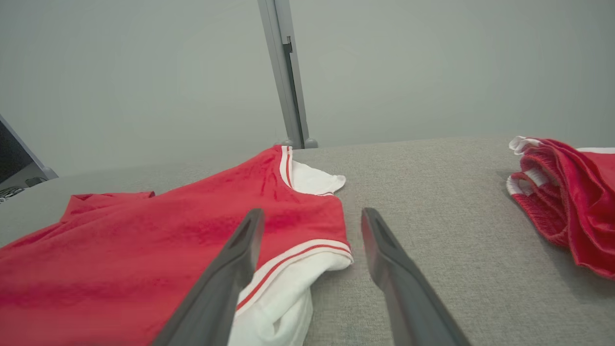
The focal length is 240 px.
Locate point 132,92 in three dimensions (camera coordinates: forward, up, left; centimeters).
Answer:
(71.8, 23.6, 51.4)

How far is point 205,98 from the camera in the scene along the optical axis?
0.711m

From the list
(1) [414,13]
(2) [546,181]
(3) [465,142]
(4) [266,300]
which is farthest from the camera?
(1) [414,13]

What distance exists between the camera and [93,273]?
7.91 inches

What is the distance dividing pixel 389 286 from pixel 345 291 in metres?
0.120

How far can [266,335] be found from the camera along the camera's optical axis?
0.134 meters

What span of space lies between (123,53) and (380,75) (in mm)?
686

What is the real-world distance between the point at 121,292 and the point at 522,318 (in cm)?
29.8

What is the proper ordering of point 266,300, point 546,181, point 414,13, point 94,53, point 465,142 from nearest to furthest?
point 266,300
point 546,181
point 465,142
point 414,13
point 94,53

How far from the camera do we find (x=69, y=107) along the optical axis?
30.01 inches

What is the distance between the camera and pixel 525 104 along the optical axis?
61.7 cm

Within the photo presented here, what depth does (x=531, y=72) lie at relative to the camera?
0.576 m

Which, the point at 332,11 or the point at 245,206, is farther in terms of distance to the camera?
the point at 332,11

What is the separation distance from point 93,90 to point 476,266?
3.289 ft

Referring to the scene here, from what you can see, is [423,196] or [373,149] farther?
[373,149]

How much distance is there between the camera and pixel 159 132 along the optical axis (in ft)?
2.587

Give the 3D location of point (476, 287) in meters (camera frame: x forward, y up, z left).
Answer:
(0.167, -0.084, -0.124)

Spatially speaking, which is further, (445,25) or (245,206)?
(445,25)

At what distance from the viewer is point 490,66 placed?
0.583m

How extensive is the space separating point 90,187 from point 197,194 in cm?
28.7

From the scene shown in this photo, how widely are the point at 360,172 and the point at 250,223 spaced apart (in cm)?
24.6

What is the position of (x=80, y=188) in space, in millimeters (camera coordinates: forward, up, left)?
(408, -27, 397)

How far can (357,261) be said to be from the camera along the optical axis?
20.0 cm
